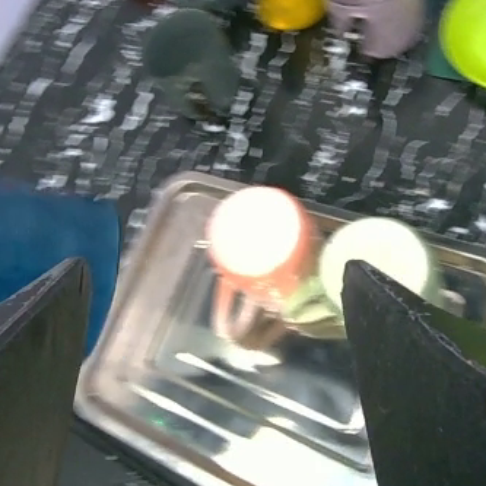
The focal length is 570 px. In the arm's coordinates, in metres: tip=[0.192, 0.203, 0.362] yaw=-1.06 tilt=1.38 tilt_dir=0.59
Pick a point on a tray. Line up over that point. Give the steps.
Tray: pixel (263, 426)
Spot straight below the gripper: (411, 421)
Offset right in the picture ≈ -0.118 m
Offset up in the picture ≈ 0.003 m
Picture right, in the arm's axes = (cos(yaw), sin(yaw)) = (cos(-1.06), sin(-1.06)) = (0.489, -0.872)
Picture up, in the arm's axes = (-sin(yaw), cos(yaw)) = (0.872, 0.489)
Move = offset right × picture right + offset up × picture up = -0.118 × (0.489, -0.872) + 0.003 × (0.872, 0.489) = (-0.055, 0.104) m
Goal = tip + move = (0.192, 0.203) + (-0.055, 0.104) = (0.137, 0.307) m
Distance to move = √((-0.055)² + 0.104²) = 0.118 m
Lined up before moving (within 0.02 m)? 0.118 ≥ 0.02, so no
